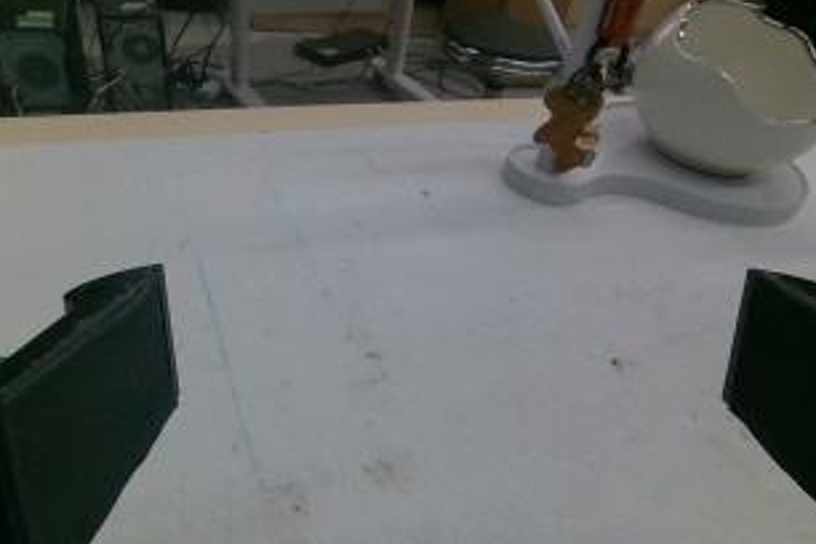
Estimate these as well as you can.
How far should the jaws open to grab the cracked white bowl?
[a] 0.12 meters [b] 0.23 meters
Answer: [a] 0.12 meters
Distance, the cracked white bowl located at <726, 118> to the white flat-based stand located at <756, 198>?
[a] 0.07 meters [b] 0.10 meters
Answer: [a] 0.07 meters
